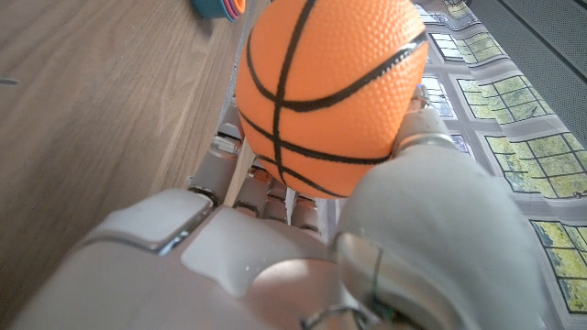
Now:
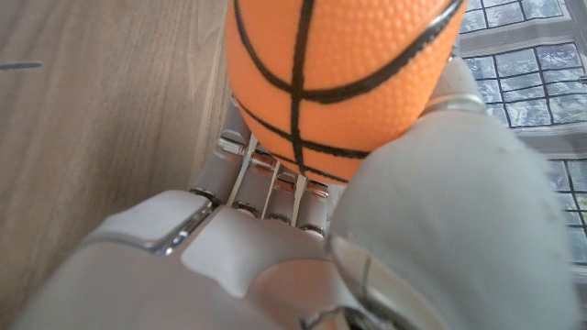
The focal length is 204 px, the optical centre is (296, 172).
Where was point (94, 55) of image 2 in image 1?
[73, 83]
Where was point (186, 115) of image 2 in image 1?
[150, 149]
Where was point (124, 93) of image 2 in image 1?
[93, 119]
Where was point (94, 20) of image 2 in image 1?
[82, 56]
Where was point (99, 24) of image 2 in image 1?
[85, 59]
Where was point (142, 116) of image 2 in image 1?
[106, 143]
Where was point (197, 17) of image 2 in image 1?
[177, 69]
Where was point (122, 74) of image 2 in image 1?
[95, 103]
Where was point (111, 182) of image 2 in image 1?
[55, 204]
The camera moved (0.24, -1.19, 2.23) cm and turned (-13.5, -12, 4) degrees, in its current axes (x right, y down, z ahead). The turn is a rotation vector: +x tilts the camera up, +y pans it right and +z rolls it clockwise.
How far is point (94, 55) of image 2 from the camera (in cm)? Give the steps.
In image 1: (73, 83)
Lens distortion: small, but non-square pixels can throw off triangulation
Estimated depth ≈ 12.8 cm
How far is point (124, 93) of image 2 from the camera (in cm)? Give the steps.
In image 1: (93, 119)
Lens distortion: small
Without the rotation = (93, 119) rotated by (13.5, 12, -4) degrees = (149, 90)
Parallax in x = 149 - 124 = 25 px
Pixels from centre = 149 - 296 = -147 px
Depth = (focal length * move right - pixels from centre * move ahead) / parallax = (204 * 0.24 - (-147) * 2.23) / 25 = (48.96 - (-327.81)) / 25 = 376.77 / 25 = 15.1 cm
